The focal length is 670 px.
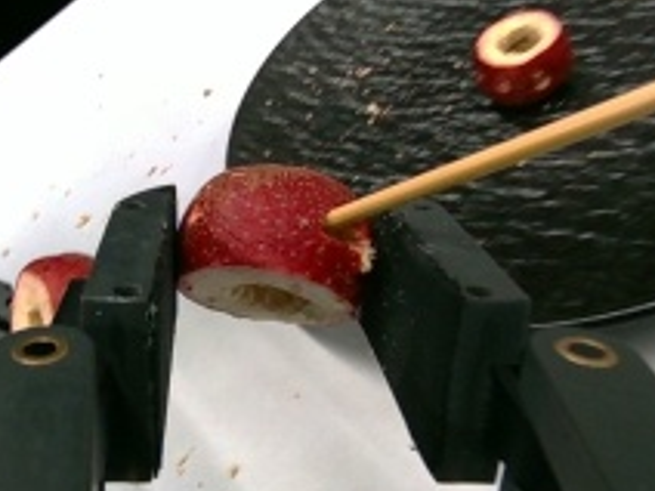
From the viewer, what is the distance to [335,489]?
184mm

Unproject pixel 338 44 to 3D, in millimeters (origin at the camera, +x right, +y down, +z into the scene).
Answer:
(4, -85, 283)

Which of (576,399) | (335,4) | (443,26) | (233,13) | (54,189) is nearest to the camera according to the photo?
(576,399)

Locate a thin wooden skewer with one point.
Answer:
(585,118)

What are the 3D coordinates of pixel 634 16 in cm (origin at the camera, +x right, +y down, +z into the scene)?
(9.9, -7.5, 23.4)

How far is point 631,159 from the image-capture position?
19.9 centimetres

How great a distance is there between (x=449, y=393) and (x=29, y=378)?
0.04 m

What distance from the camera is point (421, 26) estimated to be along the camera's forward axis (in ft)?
0.91

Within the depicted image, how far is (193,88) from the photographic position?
1.138ft

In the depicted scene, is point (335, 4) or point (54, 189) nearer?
point (335, 4)

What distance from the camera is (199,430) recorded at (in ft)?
0.69

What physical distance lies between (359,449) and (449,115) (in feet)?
0.39

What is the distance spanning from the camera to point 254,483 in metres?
0.19

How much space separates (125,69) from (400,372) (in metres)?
0.35

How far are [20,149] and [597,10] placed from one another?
317mm

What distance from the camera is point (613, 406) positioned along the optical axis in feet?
0.22

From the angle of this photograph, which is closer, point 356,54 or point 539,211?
point 539,211

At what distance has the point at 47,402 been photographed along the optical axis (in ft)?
0.19
